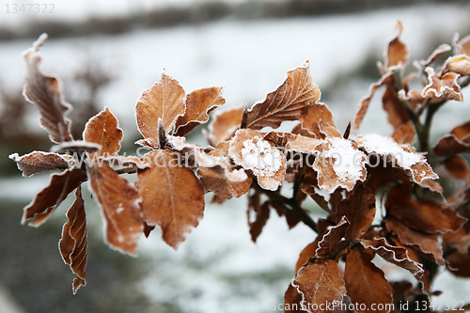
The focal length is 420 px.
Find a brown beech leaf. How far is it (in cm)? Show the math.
Position in the image: (46, 96)
Edges: (30, 48), (62, 141)
Size in the image = √((62 - 30)² + (141 - 48)²) = 98 px
Actual size ≈ 6.3 cm
Depth = focal length × actual size / size in the image = 420 × 6.3 / 98 = 27.0 cm
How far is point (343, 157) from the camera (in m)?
0.33
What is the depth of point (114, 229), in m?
0.27
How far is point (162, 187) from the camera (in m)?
0.30
